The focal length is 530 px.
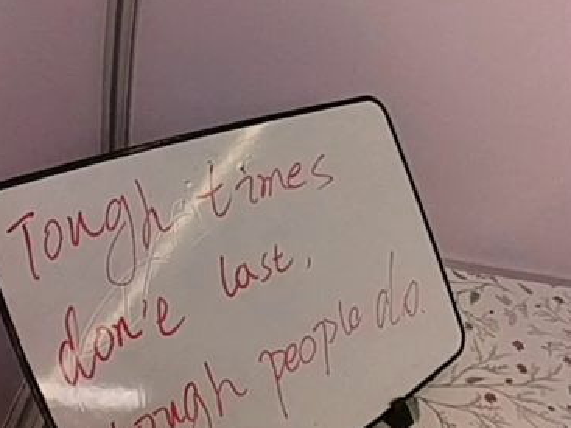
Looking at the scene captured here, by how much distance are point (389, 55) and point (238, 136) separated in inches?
10.04

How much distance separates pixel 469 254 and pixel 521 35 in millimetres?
330

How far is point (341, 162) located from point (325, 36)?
0.181 m

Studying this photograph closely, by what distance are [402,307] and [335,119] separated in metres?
0.196

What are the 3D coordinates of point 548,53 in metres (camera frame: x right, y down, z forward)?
(0.322, -0.198, 0.578)

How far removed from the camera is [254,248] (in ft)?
1.404

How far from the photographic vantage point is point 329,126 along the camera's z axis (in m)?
0.501

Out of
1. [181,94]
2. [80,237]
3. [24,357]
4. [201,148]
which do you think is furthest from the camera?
[181,94]

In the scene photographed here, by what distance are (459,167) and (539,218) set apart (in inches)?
6.19

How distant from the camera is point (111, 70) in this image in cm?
60.4

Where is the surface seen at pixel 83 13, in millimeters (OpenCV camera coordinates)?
(-210, -205, 495)

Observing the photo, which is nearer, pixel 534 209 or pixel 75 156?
pixel 75 156

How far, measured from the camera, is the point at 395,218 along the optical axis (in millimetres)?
527

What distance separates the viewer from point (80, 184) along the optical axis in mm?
355

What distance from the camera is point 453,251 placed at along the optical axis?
0.749 m

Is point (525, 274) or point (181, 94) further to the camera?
point (525, 274)

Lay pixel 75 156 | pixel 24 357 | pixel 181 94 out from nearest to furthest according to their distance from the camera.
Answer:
pixel 24 357
pixel 75 156
pixel 181 94

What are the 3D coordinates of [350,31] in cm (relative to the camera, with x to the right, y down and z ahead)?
(7.4, -21.0, 58.5)

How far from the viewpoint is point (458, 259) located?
2.471 ft

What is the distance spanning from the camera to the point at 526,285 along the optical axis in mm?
717

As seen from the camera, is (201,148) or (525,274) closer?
(201,148)

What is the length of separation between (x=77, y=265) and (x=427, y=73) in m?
0.456

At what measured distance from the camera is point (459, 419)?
506mm
